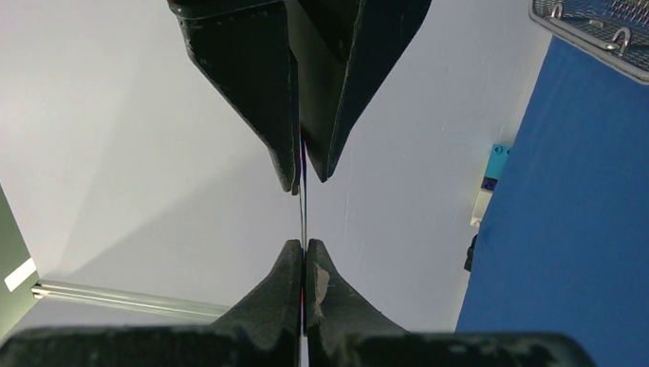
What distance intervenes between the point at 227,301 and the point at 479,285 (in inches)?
19.94

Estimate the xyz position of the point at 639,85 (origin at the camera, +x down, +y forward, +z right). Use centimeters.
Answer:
(-7.7, 33.2, 25.0)

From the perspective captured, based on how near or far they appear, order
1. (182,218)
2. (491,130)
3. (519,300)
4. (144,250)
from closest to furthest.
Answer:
(519,300), (491,130), (182,218), (144,250)

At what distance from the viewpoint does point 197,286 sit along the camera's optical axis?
852 mm

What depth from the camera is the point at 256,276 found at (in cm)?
81.9

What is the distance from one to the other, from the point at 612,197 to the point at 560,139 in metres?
0.119

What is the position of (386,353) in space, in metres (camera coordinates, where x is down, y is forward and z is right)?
(0.013, 0.032, 0.005)

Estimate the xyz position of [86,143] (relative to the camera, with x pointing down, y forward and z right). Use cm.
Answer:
(-7.0, 70.4, -41.7)

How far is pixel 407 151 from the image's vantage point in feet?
2.132

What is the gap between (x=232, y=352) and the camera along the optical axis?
0.032m

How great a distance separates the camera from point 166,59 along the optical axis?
0.614 metres

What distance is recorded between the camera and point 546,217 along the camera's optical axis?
1.510ft

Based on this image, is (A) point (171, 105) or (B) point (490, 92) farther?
(A) point (171, 105)

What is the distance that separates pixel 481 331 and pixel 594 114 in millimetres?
372

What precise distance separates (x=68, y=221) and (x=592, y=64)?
2.923 ft

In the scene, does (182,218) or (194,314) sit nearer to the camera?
(182,218)

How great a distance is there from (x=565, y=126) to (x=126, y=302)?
34.83 inches

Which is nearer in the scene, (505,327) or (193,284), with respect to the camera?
(505,327)

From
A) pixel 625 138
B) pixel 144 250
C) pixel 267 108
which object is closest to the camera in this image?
pixel 267 108

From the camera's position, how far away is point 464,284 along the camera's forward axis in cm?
76.8

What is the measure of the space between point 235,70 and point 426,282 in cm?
74.6

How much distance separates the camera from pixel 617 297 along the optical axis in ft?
1.068

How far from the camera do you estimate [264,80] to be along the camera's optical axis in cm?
10.0
